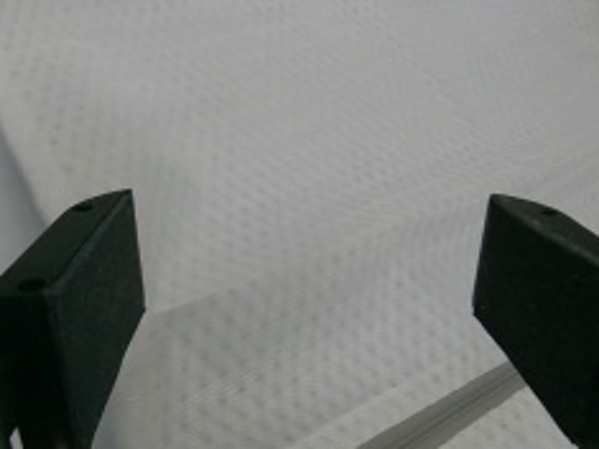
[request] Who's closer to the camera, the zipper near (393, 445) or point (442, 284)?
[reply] The zipper near (393, 445).
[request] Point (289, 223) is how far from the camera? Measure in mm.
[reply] ~204 mm.
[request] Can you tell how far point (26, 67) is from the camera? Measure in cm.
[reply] ~20.4 cm.
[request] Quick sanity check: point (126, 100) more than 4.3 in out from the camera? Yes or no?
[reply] Yes.
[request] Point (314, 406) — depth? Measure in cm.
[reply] ~17.0 cm.
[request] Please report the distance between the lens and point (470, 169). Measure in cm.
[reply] ~24.9 cm.
